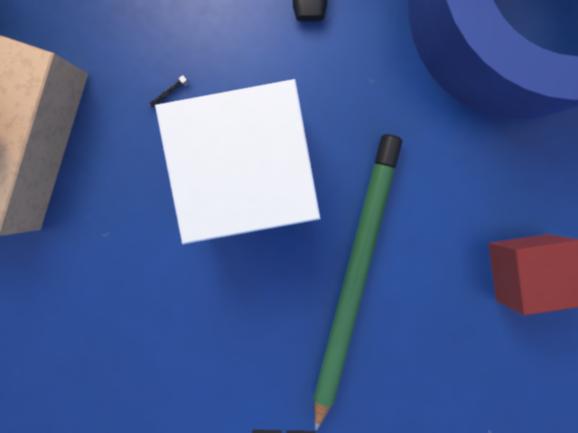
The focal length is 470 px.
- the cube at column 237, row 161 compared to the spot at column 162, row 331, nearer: cube at column 237, row 161
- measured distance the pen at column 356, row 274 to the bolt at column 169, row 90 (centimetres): 12
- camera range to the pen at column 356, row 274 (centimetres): 22
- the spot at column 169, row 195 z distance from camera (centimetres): 23
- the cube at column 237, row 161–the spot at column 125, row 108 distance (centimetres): 9
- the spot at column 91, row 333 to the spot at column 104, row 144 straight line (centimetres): 9
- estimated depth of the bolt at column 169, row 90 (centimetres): 22
